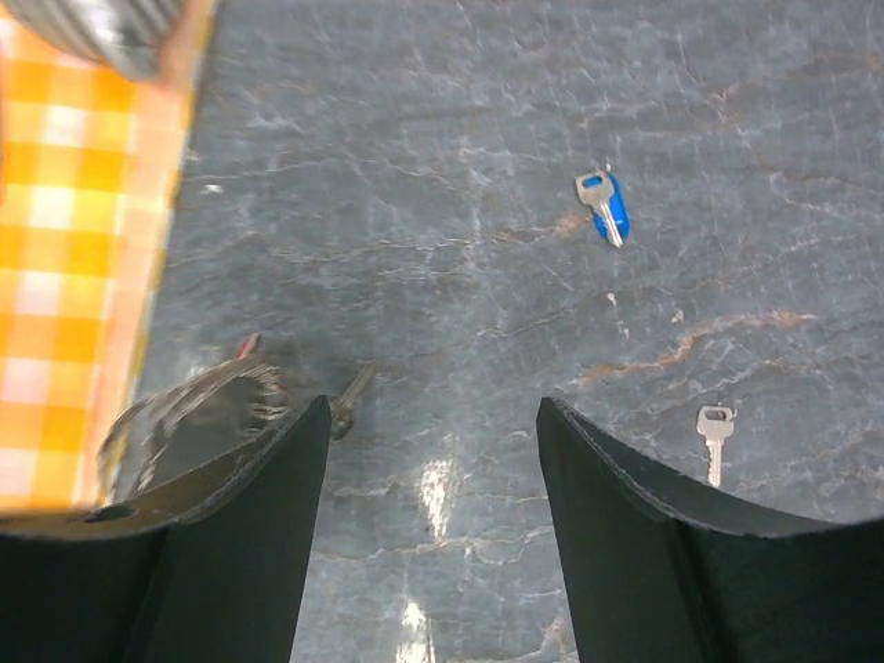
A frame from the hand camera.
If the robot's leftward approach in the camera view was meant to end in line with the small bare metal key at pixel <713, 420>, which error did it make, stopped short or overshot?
overshot

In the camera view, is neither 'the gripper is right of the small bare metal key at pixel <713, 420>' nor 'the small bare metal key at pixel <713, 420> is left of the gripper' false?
no

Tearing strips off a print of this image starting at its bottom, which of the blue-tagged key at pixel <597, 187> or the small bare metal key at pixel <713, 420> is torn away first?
the small bare metal key

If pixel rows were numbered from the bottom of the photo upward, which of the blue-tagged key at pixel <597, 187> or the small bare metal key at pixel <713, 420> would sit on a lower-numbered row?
the small bare metal key

